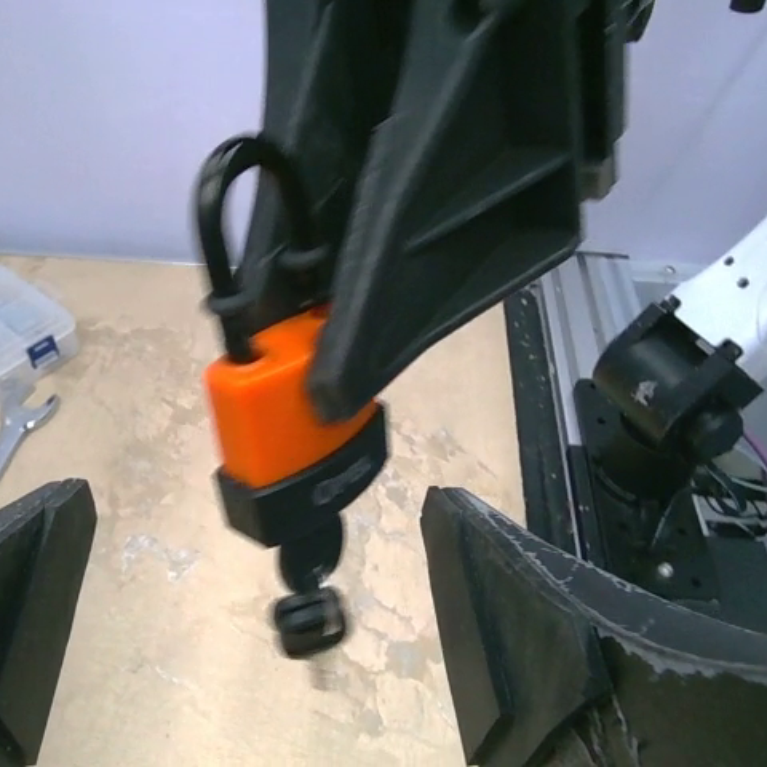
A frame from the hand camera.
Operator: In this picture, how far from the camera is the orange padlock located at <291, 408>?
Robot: 0.141 m.
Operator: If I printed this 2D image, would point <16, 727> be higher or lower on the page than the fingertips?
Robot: Lower.
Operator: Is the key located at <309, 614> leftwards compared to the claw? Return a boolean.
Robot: False
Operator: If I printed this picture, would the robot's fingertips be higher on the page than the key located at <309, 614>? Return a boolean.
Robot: True.
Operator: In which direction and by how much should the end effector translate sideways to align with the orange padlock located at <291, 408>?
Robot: Right: 0.008 m.
